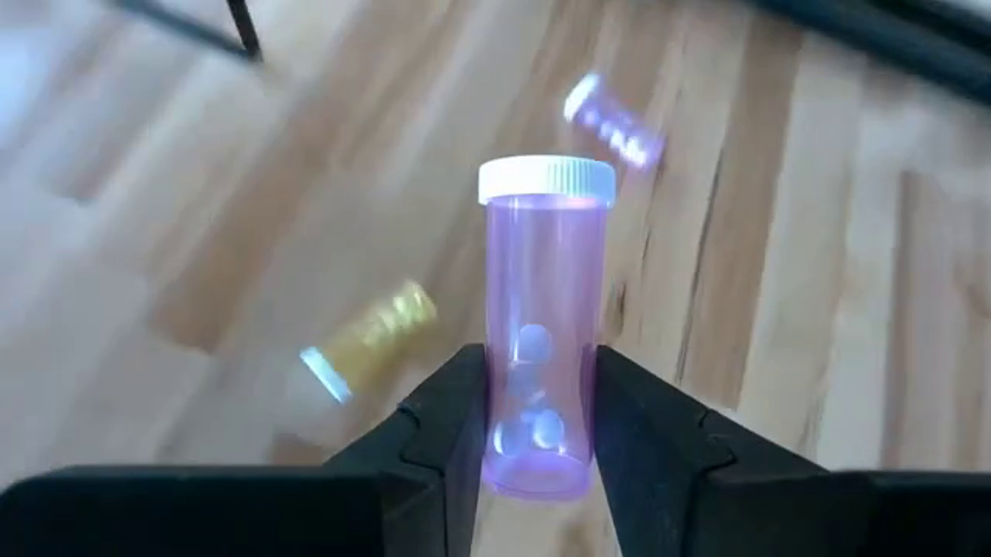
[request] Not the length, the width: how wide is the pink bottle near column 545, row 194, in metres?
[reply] About 0.021 metres, judging by the image.
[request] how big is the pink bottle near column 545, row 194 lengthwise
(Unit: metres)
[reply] Probably 0.065 metres.
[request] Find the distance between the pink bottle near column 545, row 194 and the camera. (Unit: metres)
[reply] About 0.094 metres from the camera.
